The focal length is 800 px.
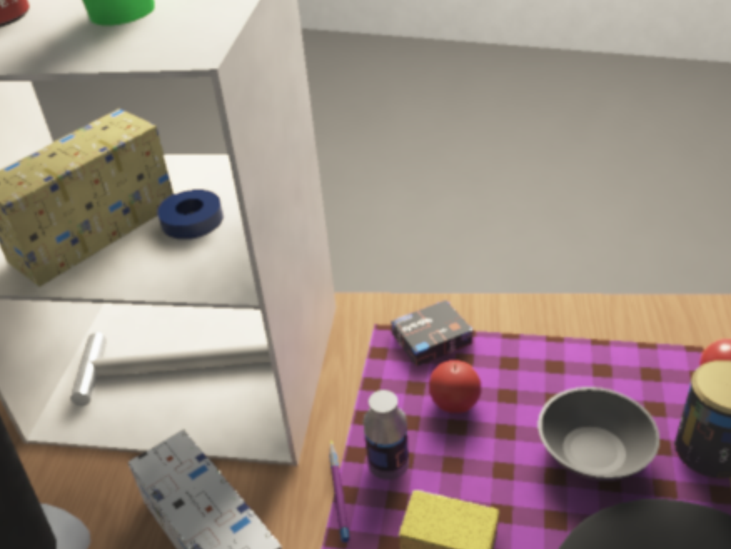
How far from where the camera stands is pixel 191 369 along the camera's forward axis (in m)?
1.05

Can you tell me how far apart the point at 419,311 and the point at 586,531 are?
1.190ft

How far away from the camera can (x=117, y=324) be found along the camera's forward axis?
1127 millimetres

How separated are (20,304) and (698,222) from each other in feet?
6.96

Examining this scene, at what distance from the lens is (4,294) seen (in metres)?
0.81

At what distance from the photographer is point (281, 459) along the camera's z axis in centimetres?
92.3

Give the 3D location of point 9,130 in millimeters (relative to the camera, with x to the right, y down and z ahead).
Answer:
(-420, -169, 918)

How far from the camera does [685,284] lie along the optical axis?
7.530 ft

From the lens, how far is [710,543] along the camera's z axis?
2.654 feet

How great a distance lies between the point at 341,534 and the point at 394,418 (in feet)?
0.44

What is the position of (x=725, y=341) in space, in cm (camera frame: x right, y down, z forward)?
(41.3, 7.7, 95.3)

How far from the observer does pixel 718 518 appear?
0.82 meters

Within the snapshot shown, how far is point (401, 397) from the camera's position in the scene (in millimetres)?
993

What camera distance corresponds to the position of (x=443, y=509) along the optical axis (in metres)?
0.82

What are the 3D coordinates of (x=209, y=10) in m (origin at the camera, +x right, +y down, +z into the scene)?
(-0.139, -0.234, 0.706)
